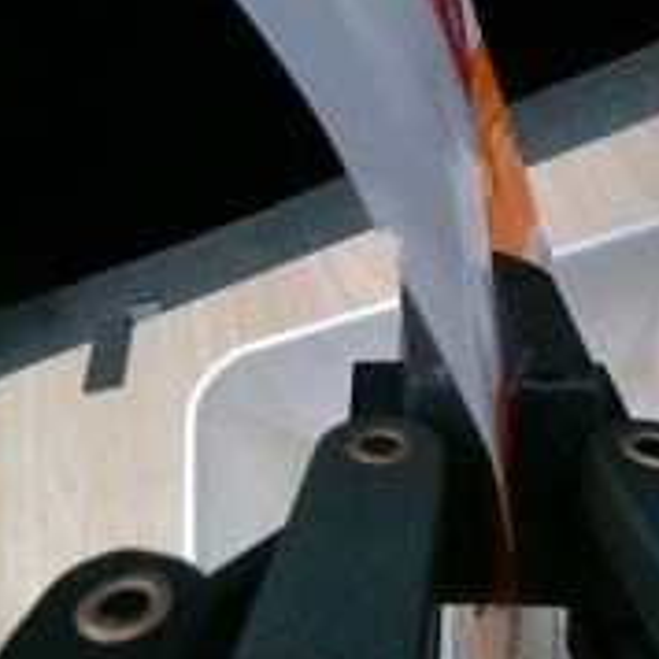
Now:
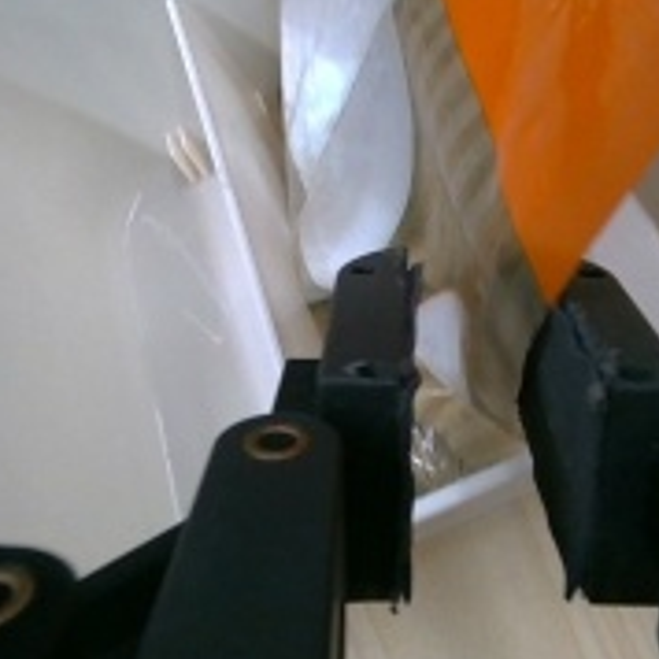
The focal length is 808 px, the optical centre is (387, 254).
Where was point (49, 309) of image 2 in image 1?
hidden
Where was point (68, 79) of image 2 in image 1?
[332, 406]
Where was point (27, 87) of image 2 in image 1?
[307, 411]
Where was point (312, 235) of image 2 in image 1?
hidden
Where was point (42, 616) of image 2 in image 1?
on the gripper
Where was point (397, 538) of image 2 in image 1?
on the gripper
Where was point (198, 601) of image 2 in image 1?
on the gripper
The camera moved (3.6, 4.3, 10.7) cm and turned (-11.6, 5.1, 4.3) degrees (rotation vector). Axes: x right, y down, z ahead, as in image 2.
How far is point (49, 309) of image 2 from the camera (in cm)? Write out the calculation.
Same point in image 1: hidden, so can't triangulate
Depth by eye: about 19.9 cm
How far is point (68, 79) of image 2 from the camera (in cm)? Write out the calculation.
Same point in image 1: (332, 406)
Lens distortion: small
With the camera's turn undone = (332, 406) rotated by (11.6, -5.1, -4.3) degrees = (266, 248)
Disparity in x = 266 - 68 = 198 px
Pixels from centre = 266 - 387 = -121 px
Depth = (focal length * move right - pixels from centre * move ahead) / disparity = (808 * 3.6 - (-121) * 10.7) / 198 = (2908.8 - (-1294.7)) / 198 = 4203.5 / 198 = 21.2 cm
